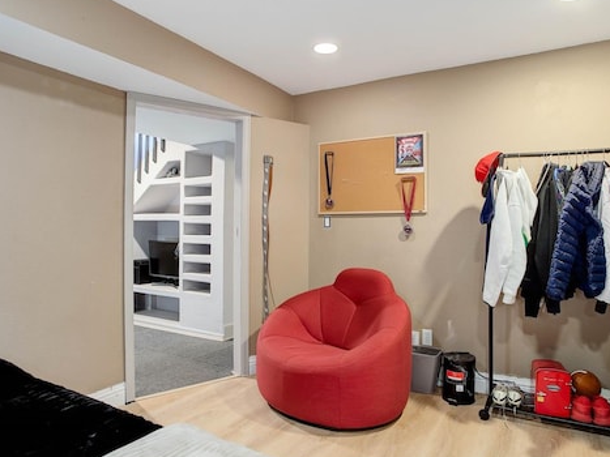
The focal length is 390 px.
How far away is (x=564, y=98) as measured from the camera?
2.56 metres

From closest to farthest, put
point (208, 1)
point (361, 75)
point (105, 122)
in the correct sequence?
point (208, 1)
point (105, 122)
point (361, 75)

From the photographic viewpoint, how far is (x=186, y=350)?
4070mm

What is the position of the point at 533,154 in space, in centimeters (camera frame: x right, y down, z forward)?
(156, -50, 256)

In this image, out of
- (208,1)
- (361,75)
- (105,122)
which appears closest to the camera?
(208,1)

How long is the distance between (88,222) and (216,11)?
1521 millimetres

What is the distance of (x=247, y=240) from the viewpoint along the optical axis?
3316 millimetres

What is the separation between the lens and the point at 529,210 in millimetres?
2340

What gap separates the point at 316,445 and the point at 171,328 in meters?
3.20

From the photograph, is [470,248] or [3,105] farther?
[470,248]

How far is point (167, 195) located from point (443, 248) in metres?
4.06

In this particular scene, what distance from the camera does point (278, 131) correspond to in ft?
11.4

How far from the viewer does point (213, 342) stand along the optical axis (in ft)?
14.3

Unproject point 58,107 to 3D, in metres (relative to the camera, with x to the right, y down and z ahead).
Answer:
(-1.45, -0.72, 2.42)

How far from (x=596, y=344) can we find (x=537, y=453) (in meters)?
0.93

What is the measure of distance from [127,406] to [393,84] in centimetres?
313

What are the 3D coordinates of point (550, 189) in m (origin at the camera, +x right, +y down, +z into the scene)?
(1.49, -0.23, 2.26)

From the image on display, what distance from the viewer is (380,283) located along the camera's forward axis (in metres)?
2.96

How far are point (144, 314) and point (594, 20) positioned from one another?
5.64 meters

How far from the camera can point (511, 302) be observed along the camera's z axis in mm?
2269

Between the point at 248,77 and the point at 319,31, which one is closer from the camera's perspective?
the point at 319,31

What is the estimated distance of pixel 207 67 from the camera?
2.82 meters
